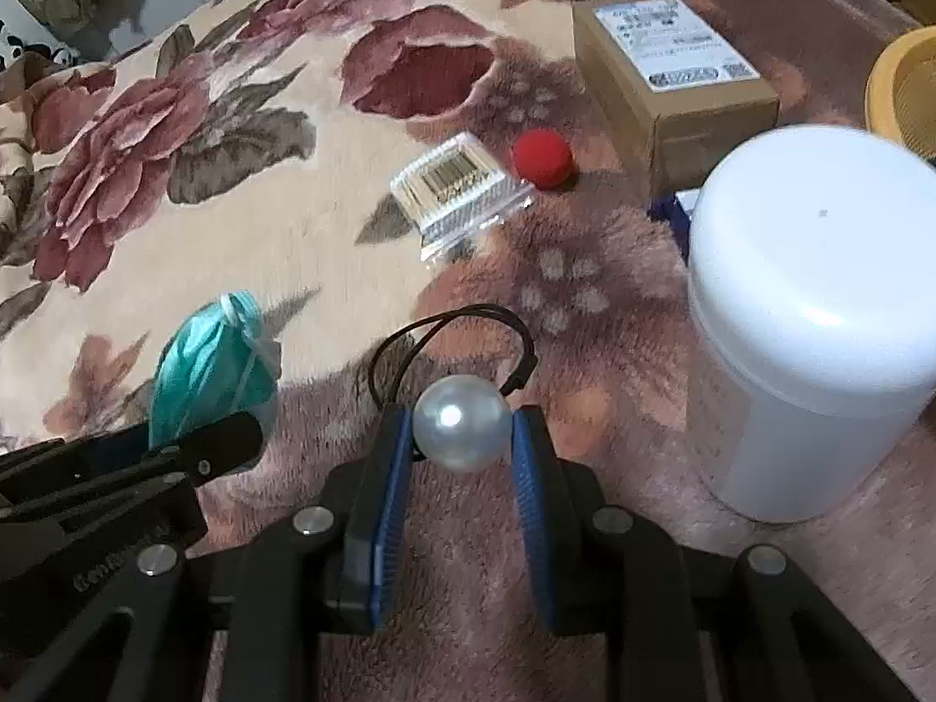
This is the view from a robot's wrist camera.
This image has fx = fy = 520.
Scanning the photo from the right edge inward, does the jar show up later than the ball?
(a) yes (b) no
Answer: (b)
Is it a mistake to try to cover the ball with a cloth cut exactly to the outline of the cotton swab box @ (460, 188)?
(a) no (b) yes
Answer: (a)
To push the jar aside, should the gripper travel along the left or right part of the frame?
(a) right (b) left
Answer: (a)
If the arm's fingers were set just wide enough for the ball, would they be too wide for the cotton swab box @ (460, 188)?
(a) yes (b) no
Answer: (b)
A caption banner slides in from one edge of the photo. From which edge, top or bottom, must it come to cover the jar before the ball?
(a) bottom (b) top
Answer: (a)
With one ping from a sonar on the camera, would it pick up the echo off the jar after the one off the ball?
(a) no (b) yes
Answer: (a)
